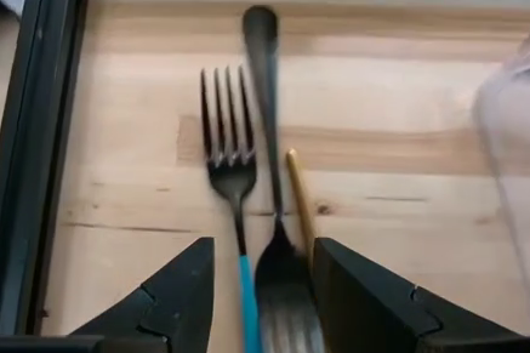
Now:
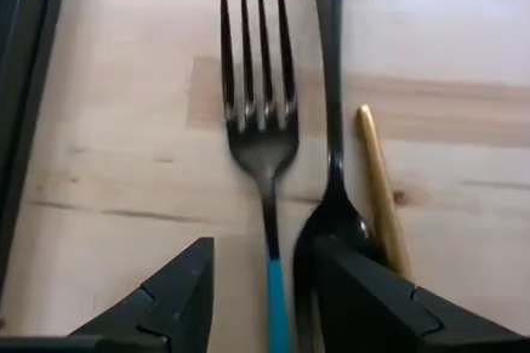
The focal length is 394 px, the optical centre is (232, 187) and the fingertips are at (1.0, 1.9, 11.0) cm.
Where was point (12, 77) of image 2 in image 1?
[49, 132]
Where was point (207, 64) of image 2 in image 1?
[189, 120]
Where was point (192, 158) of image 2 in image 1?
[182, 187]
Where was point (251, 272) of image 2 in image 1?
[227, 276]
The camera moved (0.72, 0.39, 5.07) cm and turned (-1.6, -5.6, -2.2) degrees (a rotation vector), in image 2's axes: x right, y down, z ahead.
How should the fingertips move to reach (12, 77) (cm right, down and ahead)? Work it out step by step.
Same point in image 1: (49, 132)
Lens distortion: small
With the camera's turn undone = (49, 132) rotated by (1.6, 5.6, 2.2) degrees = (96, 117)
Parallax in x = 96 - 12 = 84 px
Pixels from centre = 96 - 232 = -136 px
Depth = (focal length * move right - pixels from centre * move ahead) / parallax = (394 * 0.72 - (-136) * 5.07) / 84 = (283.68 - (-689.52)) / 84 = 973.2 / 84 = 11.6 cm
Right of the camera = (x - centre x) * depth / focal length = (12 - 232) * 11.6 / 394 = -6.5 cm
Down from the camera = (y - centre y) * depth / focal length = (77 - 187) * 11.6 / 394 = -3.2 cm
Offset = (right, down, depth) - fingertips = (-6.5, -3.2, 11.6) - (1.0, 1.9, 11.0) = (-7.5, -5.1, 0.6) cm
Is that point where the fingertips would close? no
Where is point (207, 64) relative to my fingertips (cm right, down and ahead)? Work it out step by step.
Same point in image 1: (189, 120)
Lens distortion: small
With the camera's turn undone = (189, 120) rotated by (1.6, 5.6, 2.2) degrees = (230, 108)
Parallax in y = 108 - 64 = 44 px
Pixels from centre = 108 - 187 = -79 px
Depth = (focal length * move down - pixels from centre * move ahead) / parallax = (394 * 0.39 - (-79) * 5.07) / 44 = (153.66 - (-400.53)) / 44 = 554.19 / 44 = 12.6 cm
Right of the camera = (x - centre x) * depth / focal length = (207 - 232) * 12.6 / 394 = -0.8 cm
Down from the camera = (y - centre y) * depth / focal length = (64 - 187) * 12.6 / 394 = -3.9 cm
Offset = (right, down, depth) - fingertips = (-0.8, -3.9, 12.6) - (1.0, 1.9, 11.0) = (-1.8, -5.8, 1.6) cm
Is that point where the fingertips would close? no
